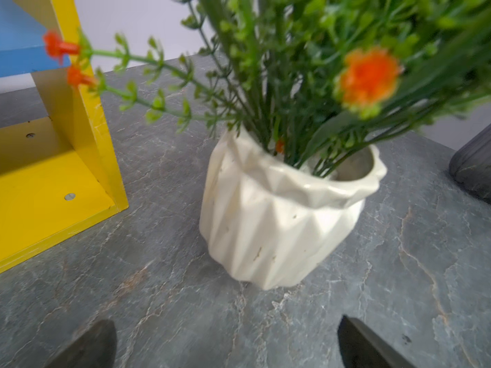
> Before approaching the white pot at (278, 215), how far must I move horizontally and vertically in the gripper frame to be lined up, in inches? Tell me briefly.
It's 1.1 in right and 1.3 in up.
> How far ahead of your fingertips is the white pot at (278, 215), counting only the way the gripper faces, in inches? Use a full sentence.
The approach depth from the fingertips to the white pot at (278, 215) is about 1.4 in.
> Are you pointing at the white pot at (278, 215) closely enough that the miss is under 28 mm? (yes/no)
No
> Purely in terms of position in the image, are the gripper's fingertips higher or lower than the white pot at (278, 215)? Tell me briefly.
In the image, the gripper's fingertips appear lower than the white pot at (278, 215).
